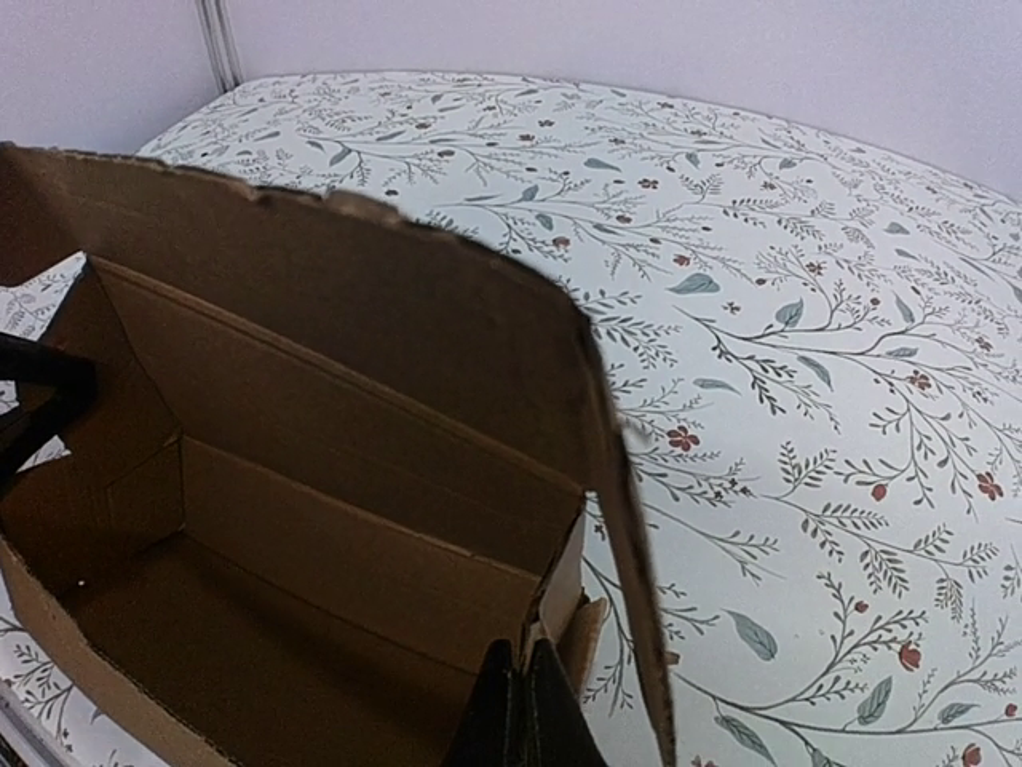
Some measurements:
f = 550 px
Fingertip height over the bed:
9.5 cm
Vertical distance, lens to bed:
20.0 cm
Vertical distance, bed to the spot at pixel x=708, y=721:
0.0 cm
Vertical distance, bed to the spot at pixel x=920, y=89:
8.1 cm
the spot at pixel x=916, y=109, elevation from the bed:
5.7 cm
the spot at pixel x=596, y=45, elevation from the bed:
4.5 cm
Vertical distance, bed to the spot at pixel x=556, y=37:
5.0 cm
